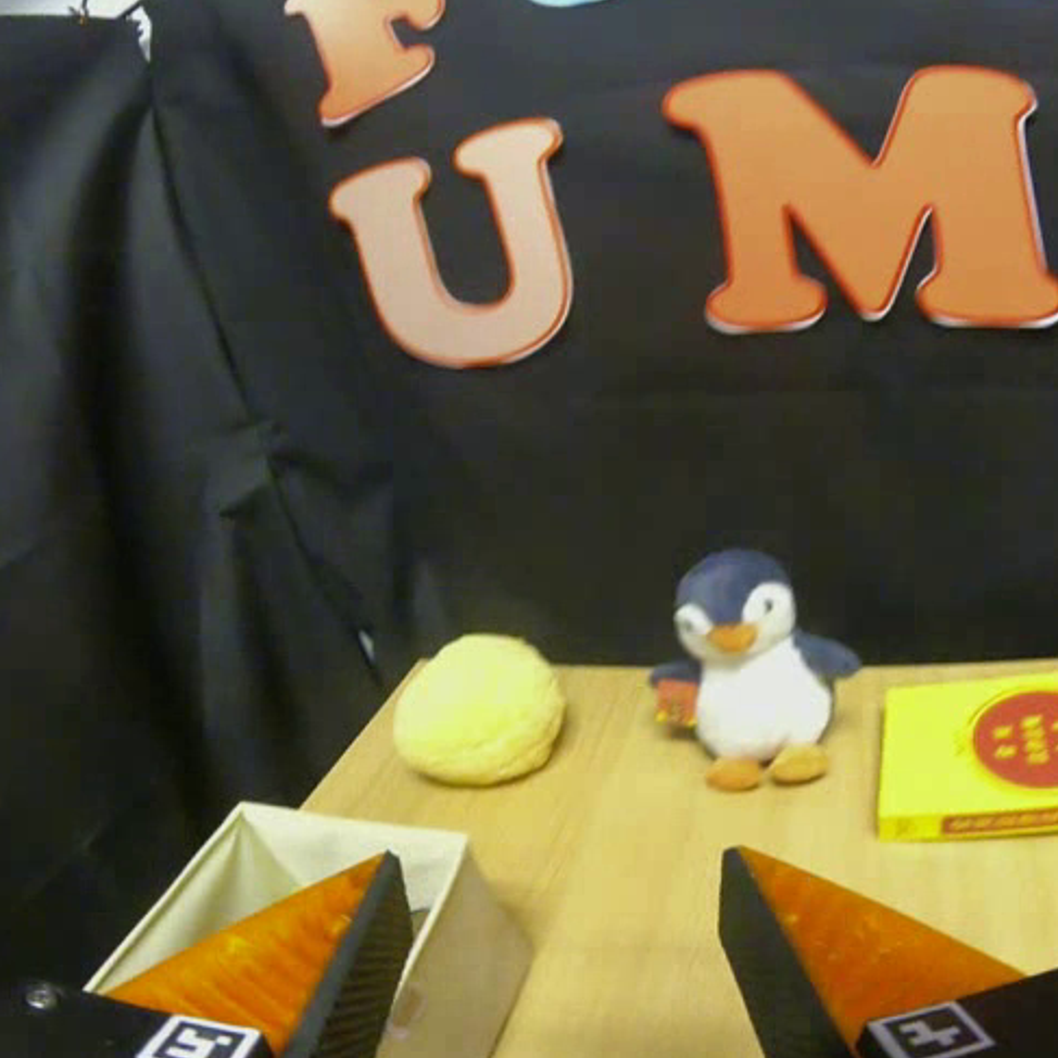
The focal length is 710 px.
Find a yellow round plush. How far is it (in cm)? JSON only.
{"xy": [476, 709], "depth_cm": 63.0}
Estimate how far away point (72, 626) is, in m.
0.688
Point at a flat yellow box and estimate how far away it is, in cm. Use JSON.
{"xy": [1030, 752], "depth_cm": 47.5}
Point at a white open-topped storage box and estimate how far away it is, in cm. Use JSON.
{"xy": [446, 1004], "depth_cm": 33.9}
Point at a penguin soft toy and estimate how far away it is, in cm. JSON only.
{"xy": [748, 665], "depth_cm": 57.8}
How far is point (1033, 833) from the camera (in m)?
0.449
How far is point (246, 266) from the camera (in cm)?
85.4
